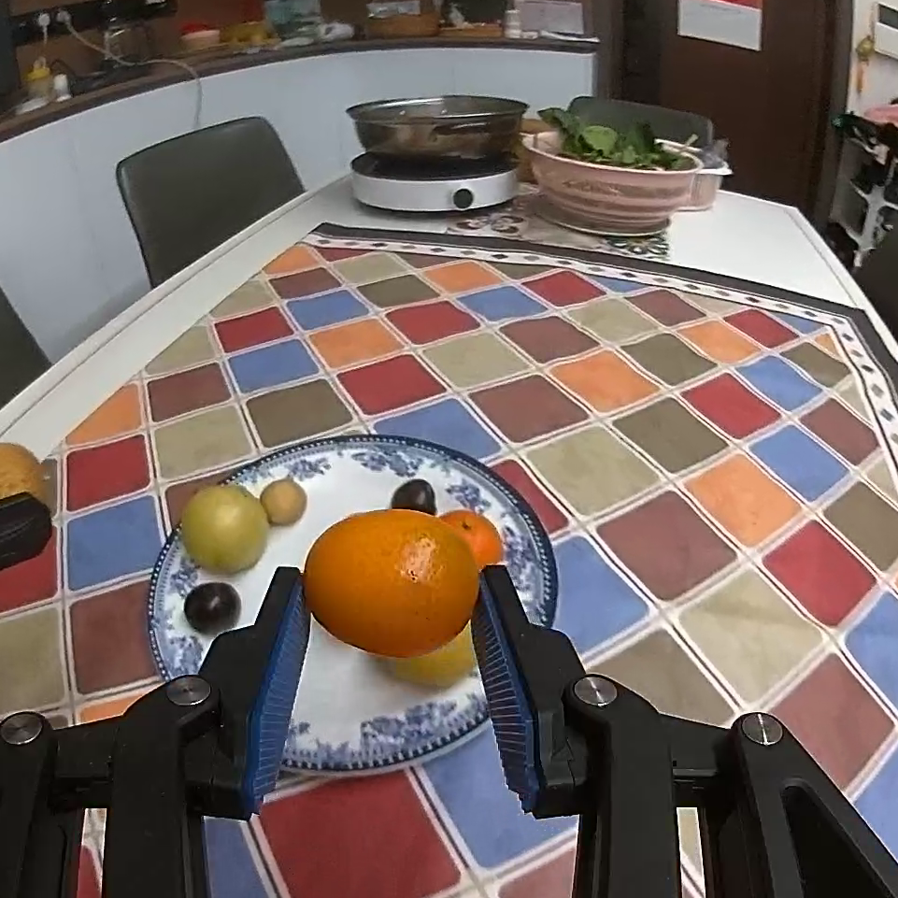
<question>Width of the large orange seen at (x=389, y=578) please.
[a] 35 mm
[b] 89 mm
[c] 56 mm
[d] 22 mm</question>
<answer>a</answer>
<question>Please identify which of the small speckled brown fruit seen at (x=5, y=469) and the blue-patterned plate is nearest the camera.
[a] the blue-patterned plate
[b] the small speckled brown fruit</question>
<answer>b</answer>
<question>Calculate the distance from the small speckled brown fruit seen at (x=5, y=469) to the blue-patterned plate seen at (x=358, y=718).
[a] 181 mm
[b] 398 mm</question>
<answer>a</answer>
